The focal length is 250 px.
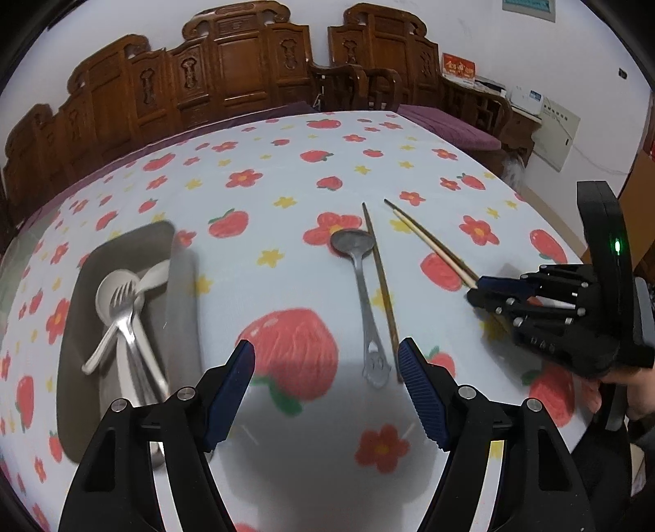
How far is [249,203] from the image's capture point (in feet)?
0.97

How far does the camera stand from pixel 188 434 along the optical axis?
52 millimetres

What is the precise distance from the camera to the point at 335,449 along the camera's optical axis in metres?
0.14

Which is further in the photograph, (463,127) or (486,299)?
(463,127)

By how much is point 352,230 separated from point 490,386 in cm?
20.1

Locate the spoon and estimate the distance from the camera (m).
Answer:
[362, 294], 0.213 m

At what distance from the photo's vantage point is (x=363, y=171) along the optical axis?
0.35 m

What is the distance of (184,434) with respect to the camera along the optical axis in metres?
0.05

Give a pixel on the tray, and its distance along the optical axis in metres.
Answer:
[180,262], 0.185 metres

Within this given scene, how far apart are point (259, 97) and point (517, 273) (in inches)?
48.70

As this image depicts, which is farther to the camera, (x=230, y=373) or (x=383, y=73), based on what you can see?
(x=383, y=73)

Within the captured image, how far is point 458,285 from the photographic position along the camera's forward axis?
22.0 centimetres

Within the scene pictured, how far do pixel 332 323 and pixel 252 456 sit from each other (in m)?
0.12

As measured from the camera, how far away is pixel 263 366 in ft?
0.57

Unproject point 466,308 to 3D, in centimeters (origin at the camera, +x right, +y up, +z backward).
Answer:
(12.8, -2.8, -20.4)

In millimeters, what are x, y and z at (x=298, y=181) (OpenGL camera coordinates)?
(-39, 134, -328)

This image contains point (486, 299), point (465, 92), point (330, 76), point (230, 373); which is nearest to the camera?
point (230, 373)

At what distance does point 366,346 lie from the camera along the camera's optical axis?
0.603 feet

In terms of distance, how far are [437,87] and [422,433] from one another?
170.8 centimetres
